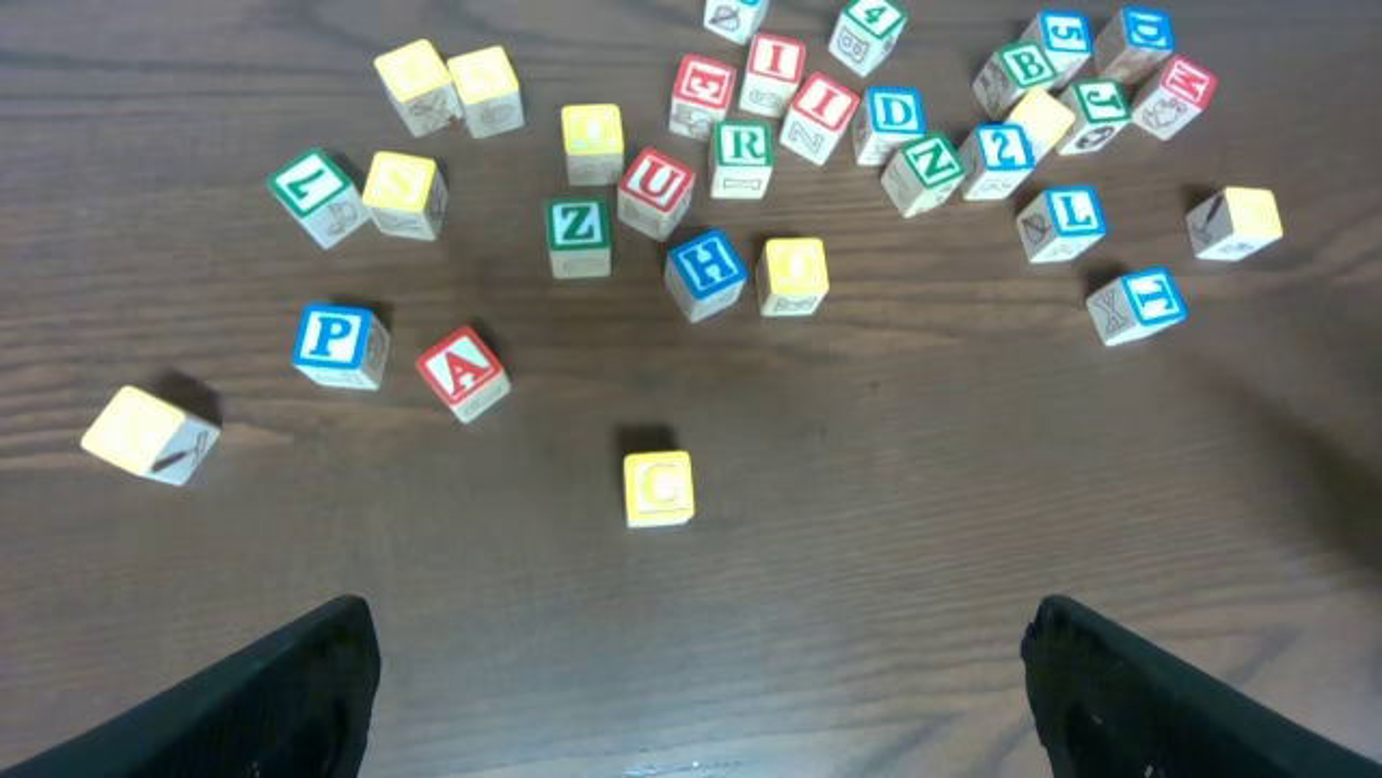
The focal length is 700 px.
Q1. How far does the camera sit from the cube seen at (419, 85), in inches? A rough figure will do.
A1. I'd estimate 14 inches.

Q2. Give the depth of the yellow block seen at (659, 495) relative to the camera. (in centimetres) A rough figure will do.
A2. Its depth is about 31 centimetres.

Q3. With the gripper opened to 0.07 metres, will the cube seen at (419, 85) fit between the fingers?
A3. yes

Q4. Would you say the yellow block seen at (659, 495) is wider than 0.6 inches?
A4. yes

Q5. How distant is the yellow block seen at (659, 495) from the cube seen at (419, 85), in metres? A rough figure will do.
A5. Straight line: 0.24 metres.

